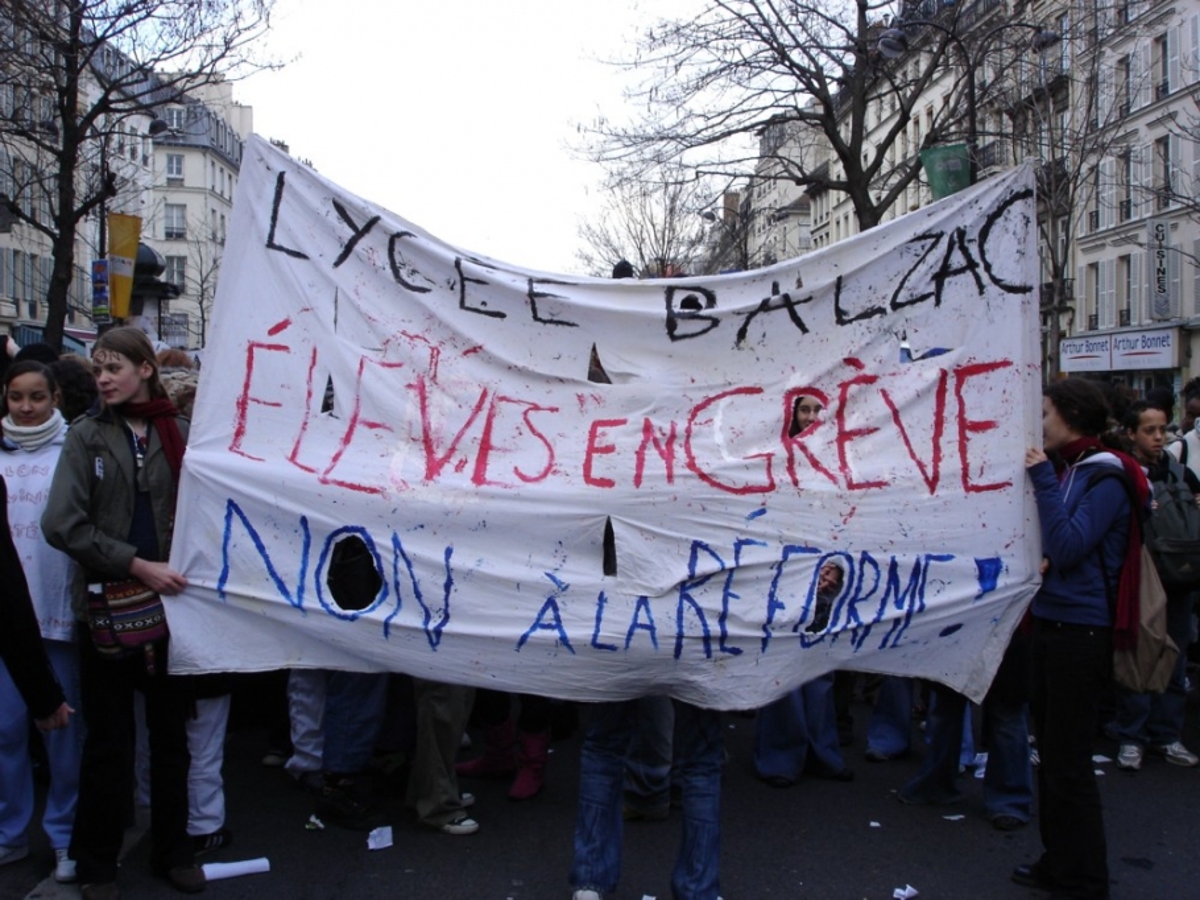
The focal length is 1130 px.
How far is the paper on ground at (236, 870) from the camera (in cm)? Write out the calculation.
Endpoints: (202, 872), (270, 865)
Real size ≈ 25.5 cm
Apparent size = √((270 - 202)² + (872 - 865)²) = 68 px
Depth = focal length × real size / apparent size = 1130 × 25.5 / 68 = 423.8 cm
